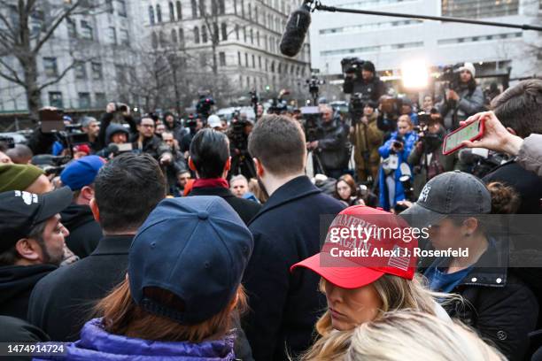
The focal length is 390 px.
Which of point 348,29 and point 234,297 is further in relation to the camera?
point 348,29

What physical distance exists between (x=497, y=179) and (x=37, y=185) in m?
2.85

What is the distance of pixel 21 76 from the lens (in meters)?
32.5

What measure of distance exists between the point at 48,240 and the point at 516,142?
243cm

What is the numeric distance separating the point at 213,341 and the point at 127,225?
105 cm

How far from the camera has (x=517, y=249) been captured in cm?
187

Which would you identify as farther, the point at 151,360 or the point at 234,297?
the point at 234,297

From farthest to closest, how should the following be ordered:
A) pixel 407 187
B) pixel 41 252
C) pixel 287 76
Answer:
pixel 287 76, pixel 407 187, pixel 41 252

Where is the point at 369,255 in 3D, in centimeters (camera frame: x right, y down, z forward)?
(37, 28, 147)

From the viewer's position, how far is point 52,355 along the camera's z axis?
1.18 meters

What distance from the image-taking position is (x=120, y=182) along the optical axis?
2018 mm

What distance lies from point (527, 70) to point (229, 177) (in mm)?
51595

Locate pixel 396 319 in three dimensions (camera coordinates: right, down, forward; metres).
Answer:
(0.29, 0.32, 0.91)

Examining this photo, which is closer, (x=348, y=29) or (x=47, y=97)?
(x=47, y=97)

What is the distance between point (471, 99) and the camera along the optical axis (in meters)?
6.13

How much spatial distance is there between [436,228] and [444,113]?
520cm

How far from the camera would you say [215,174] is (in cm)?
303

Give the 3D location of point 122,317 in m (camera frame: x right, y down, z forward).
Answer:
(-0.44, 0.40, 1.16)

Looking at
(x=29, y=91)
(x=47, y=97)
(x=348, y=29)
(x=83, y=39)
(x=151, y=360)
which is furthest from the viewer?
(x=348, y=29)

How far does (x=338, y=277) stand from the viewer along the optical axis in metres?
1.45

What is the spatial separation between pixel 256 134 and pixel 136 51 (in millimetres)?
29157

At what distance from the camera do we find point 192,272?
1.09m

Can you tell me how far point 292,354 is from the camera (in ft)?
6.63
